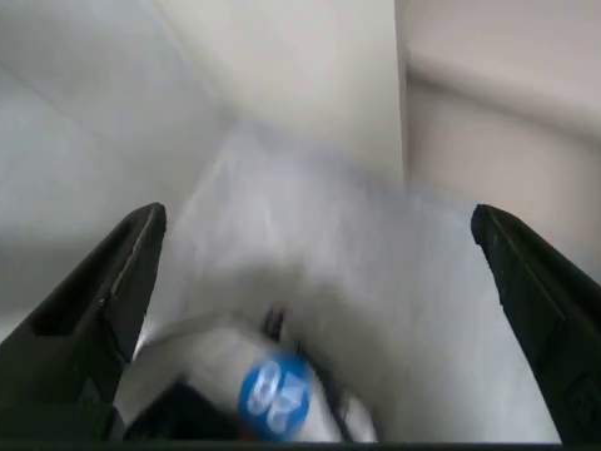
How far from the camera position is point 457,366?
2.204 ft

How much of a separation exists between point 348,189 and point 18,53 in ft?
1.890

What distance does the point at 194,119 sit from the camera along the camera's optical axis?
0.808 m

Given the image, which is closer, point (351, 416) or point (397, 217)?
point (351, 416)

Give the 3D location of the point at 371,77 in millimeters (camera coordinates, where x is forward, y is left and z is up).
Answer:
(428, -74, 155)

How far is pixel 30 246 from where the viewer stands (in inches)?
26.26

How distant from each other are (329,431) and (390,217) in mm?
417

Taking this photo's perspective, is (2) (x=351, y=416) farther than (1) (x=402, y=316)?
No

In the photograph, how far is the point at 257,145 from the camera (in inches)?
35.48

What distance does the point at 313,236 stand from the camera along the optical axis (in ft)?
2.692

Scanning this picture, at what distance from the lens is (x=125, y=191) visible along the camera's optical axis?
764 millimetres

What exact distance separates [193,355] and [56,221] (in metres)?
0.342

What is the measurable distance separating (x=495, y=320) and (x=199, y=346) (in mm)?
472

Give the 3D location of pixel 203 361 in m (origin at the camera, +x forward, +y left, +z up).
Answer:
(0.564, 0.135, -0.188)

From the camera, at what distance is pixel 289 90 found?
1.915 feet

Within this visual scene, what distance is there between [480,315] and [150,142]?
65.3cm

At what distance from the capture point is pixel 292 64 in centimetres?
50.4

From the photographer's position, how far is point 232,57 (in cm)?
58.7

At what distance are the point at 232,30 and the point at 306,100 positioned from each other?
13.6 centimetres

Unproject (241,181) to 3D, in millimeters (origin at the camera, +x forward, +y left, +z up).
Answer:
(899, 131, 98)

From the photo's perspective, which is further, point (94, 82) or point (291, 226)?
point (291, 226)
